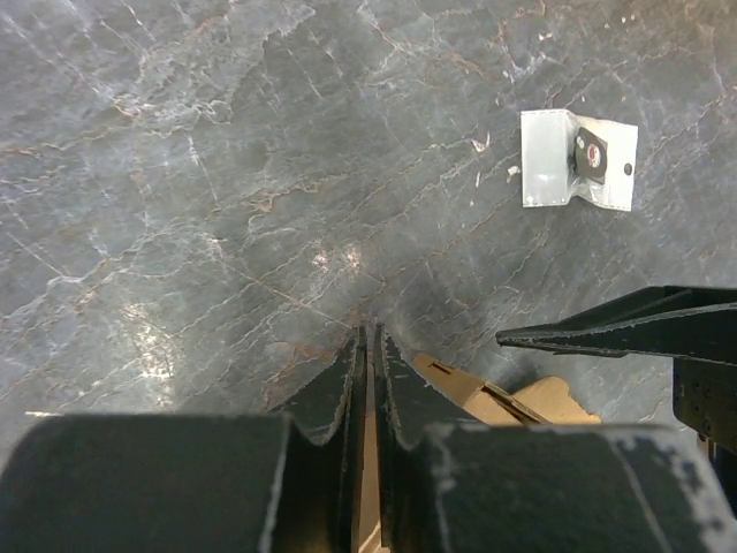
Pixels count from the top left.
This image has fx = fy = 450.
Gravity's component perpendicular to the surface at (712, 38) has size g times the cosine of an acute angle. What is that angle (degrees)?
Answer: 0
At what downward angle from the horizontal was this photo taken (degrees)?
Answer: 72
